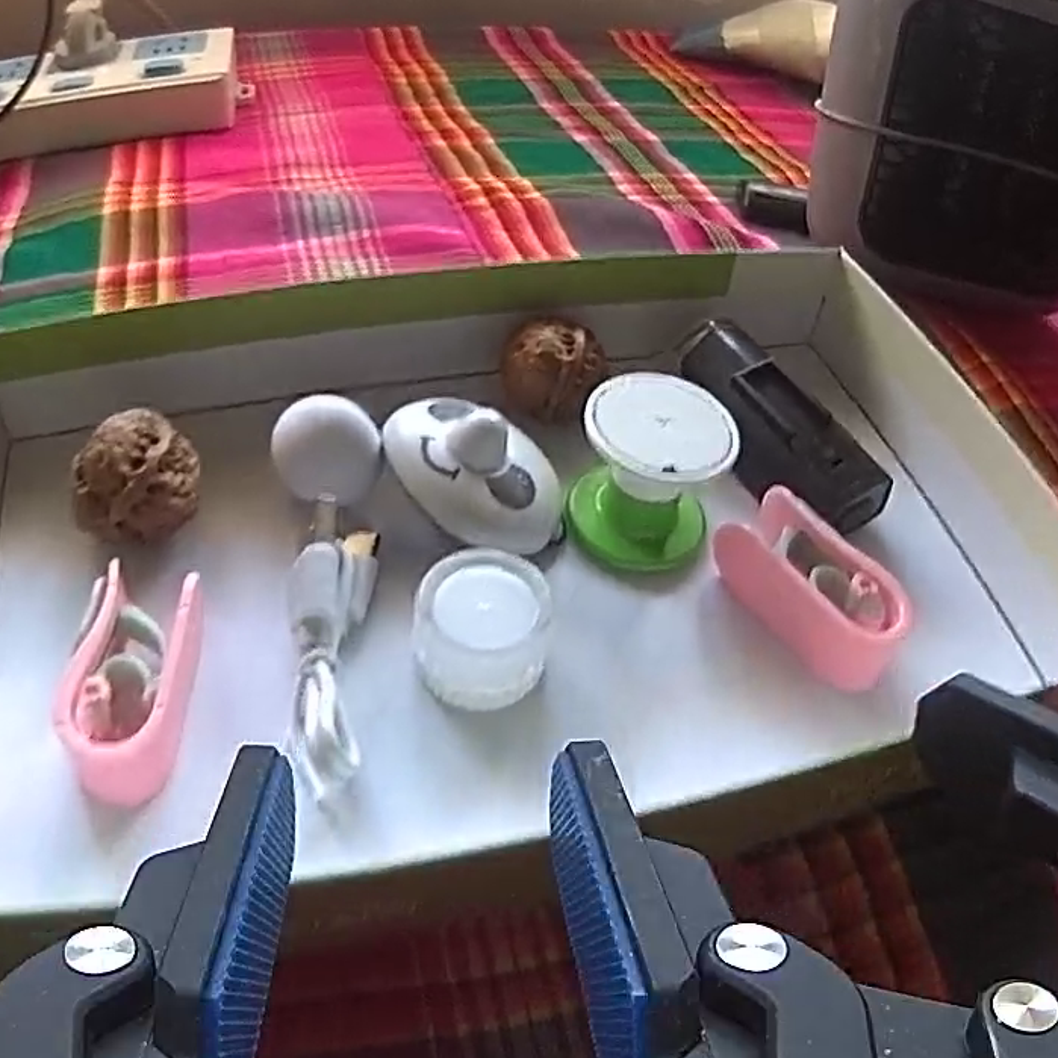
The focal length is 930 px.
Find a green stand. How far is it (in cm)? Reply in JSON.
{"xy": [641, 538], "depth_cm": 20.7}
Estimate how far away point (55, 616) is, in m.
0.19
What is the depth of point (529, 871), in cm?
13.7
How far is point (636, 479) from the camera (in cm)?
18.6
